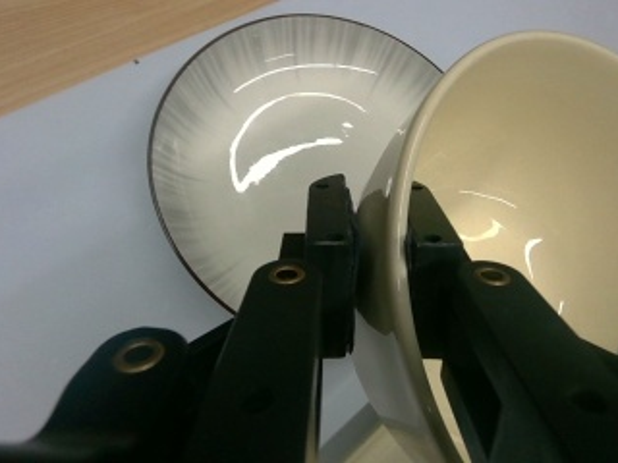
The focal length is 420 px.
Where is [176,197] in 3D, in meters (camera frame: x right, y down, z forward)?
(-0.060, -0.015, 0.195)

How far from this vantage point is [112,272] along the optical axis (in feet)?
0.661

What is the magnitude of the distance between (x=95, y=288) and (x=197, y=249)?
0.053 meters

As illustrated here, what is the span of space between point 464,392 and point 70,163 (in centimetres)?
21.2

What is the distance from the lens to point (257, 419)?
47 mm

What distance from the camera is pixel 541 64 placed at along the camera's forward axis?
0.371 feet

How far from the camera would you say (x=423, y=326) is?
0.080 m

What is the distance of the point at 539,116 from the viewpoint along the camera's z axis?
0.406 ft

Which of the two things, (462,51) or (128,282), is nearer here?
(128,282)

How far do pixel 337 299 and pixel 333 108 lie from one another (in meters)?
0.187

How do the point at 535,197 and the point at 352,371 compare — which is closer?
the point at 535,197

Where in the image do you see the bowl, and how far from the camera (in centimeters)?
(555, 193), 14.2 centimeters

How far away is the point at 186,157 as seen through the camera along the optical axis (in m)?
0.206

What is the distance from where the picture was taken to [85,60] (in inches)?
9.76

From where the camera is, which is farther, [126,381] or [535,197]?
[535,197]

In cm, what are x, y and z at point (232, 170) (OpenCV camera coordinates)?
(-3.9, -3.2, 22.1)

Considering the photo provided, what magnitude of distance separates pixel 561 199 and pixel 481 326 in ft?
0.351

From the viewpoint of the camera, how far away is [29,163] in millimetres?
208
